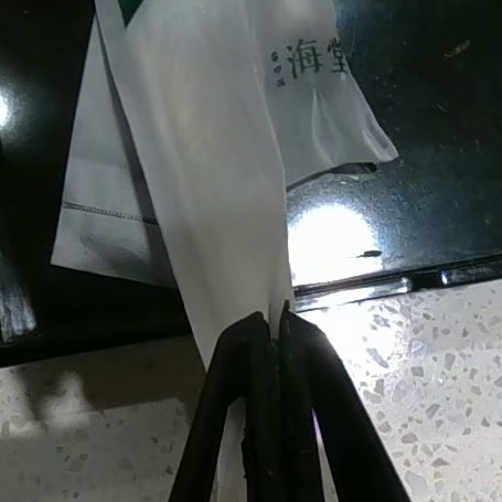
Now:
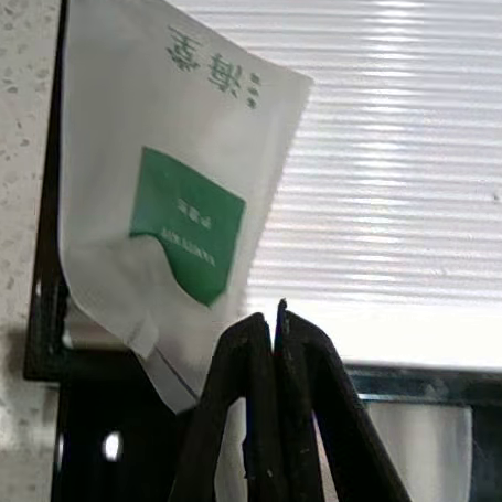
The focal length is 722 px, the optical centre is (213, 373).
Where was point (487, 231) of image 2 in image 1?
out of view
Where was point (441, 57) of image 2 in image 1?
out of view
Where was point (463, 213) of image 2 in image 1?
out of view
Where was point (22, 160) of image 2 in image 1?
out of view
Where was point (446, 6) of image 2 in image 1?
out of view
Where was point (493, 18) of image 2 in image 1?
out of view
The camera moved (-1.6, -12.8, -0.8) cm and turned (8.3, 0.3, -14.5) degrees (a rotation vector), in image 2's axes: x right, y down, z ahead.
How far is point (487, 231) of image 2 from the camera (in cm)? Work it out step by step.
Match in image 1: out of view, so can't triangulate
Depth by eye ≈ 18.3 cm
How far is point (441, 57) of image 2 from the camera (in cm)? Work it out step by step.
Match in image 1: out of view, so can't triangulate
Depth by eye ≈ 19.0 cm
